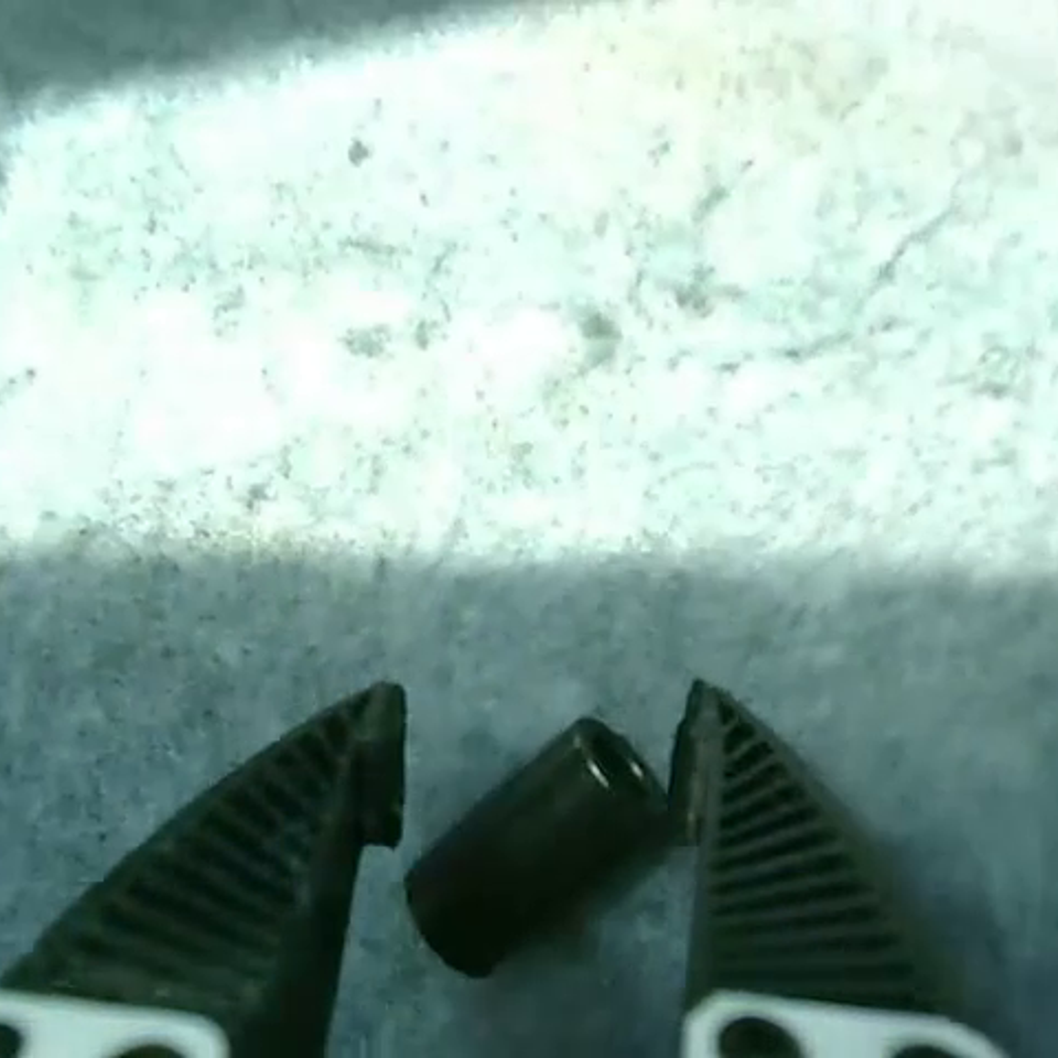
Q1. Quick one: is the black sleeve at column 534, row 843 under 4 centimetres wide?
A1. yes

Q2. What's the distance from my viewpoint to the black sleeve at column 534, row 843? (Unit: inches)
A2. 5.0 inches

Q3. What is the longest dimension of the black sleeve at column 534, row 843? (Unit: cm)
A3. 3.8 centimetres

